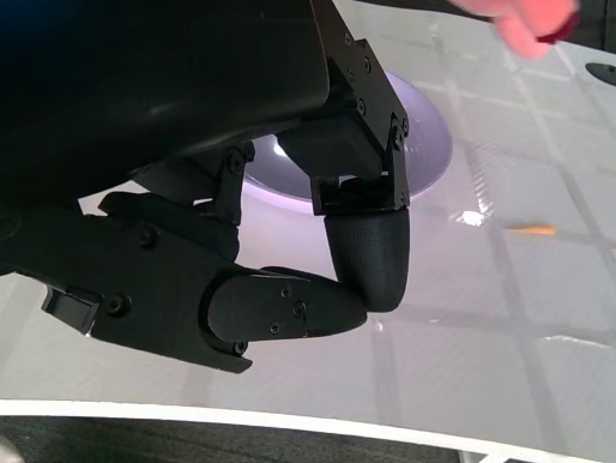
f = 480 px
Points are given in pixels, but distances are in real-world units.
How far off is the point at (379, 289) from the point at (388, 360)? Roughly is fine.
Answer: 120mm
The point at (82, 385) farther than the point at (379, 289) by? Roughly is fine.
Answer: 70mm
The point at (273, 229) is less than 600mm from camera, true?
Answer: Yes
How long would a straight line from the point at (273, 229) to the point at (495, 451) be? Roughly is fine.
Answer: 169mm
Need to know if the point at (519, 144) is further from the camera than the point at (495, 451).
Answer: Yes
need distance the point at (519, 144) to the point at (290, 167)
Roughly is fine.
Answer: 228mm
